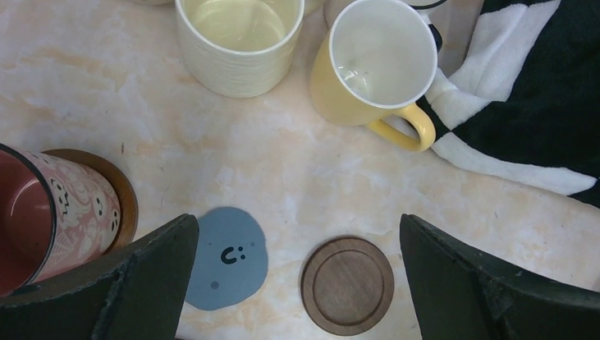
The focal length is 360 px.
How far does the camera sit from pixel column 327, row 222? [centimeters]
Roughly 33.3 centimeters.

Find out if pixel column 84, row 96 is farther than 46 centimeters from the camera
no

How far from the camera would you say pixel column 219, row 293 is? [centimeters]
Roughly 30.7 centimeters.

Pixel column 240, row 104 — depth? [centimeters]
The camera is 32.7 centimeters from pixel column 240, row 104.

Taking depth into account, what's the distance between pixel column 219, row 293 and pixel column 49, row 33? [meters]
Approximately 0.267 meters.

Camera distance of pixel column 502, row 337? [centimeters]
The depth is 7.5 centimeters.

